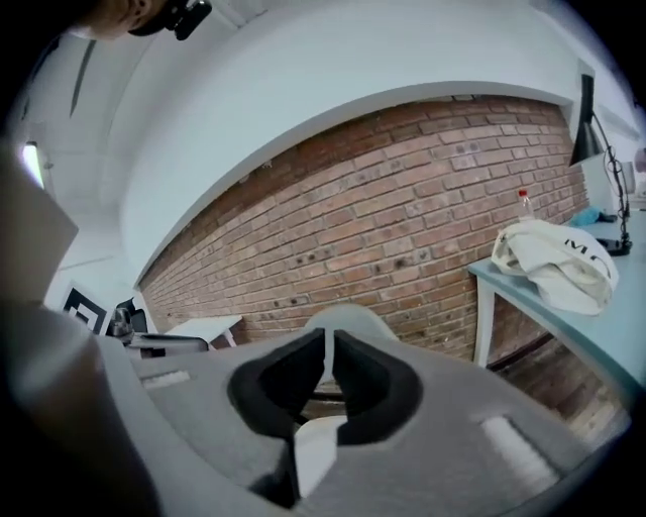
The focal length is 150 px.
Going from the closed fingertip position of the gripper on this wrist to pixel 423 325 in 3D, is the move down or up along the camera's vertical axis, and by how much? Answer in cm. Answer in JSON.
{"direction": "down", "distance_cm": 26.2}

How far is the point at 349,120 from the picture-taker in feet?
1.646

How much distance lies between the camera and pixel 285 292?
73.1cm

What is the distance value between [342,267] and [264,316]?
1.780 ft

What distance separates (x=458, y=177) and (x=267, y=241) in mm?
865

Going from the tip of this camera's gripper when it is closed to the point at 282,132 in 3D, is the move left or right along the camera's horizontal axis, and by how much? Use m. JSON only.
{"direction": "left", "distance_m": 0.147}

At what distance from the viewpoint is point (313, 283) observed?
67.9 centimetres

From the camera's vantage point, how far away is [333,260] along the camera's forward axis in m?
0.635

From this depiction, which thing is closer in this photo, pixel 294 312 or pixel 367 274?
pixel 367 274

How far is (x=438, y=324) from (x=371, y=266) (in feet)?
1.365

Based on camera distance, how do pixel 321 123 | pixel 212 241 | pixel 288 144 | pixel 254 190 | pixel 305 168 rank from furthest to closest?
1. pixel 212 241
2. pixel 254 190
3. pixel 305 168
4. pixel 288 144
5. pixel 321 123

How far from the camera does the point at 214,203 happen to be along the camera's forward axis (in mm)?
763

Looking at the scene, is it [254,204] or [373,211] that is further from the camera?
[254,204]

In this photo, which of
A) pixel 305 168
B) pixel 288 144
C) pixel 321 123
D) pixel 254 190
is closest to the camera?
pixel 321 123

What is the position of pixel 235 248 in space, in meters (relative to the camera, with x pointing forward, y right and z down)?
(0.774, -0.495, -0.032)

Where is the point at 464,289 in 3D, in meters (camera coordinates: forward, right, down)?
(0.501, 0.583, 0.145)

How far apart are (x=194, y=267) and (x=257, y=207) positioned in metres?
0.764

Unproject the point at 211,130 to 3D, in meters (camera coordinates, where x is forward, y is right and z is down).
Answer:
(0.533, -0.572, -0.623)

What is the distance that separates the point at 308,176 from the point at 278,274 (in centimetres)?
46.9

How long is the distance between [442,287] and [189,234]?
153.3 centimetres

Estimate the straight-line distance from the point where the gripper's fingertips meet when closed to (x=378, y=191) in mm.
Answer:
561

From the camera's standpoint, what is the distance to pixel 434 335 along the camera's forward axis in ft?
1.860

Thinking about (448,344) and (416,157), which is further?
(448,344)

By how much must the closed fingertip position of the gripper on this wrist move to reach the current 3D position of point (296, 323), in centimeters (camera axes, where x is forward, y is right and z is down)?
(64.4, -14.5, 30.7)

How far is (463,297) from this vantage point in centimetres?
50.6

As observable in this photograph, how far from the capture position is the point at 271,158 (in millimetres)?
569

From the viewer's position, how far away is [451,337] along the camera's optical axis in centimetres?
54.3
